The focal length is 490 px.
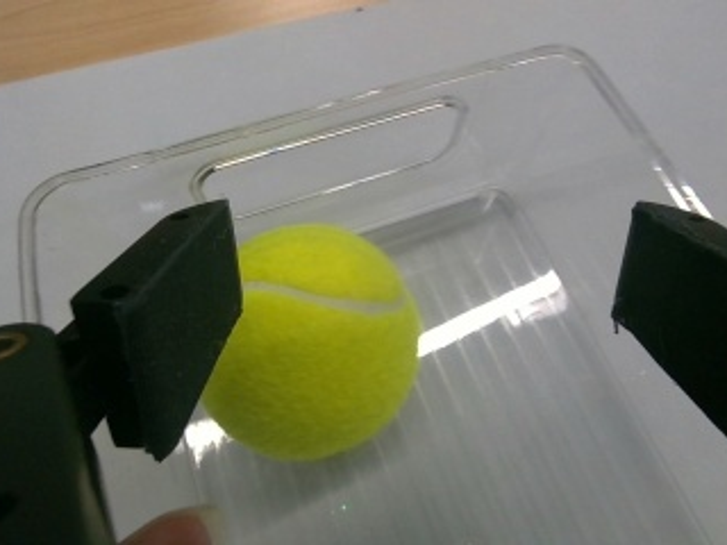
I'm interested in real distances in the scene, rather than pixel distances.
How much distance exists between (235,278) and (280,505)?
92mm

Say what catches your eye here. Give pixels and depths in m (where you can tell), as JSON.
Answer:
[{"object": "fuzzy yellow-green tennis ball", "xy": [314, 341], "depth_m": 0.123}, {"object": "clear ribbed plastic tray", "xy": [550, 103]}]

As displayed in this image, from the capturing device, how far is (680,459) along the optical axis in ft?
0.538

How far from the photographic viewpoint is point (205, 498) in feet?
0.517

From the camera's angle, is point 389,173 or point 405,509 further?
point 389,173

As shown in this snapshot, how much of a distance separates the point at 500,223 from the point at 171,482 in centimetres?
15.2

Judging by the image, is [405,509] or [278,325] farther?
[405,509]

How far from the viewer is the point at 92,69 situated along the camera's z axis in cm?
24.0

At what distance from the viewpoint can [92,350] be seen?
7.2cm

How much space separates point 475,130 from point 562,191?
0.048 metres

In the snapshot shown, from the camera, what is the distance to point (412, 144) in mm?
219

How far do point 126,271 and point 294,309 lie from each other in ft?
0.170

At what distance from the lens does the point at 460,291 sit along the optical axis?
0.190m

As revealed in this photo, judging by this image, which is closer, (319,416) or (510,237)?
(319,416)

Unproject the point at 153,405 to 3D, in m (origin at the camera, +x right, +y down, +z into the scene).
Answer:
(-0.031, 0.020, 0.075)

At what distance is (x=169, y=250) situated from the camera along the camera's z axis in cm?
8.2

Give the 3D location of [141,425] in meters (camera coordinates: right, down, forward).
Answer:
(-0.033, 0.023, 0.075)

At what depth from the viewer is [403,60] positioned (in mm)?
242
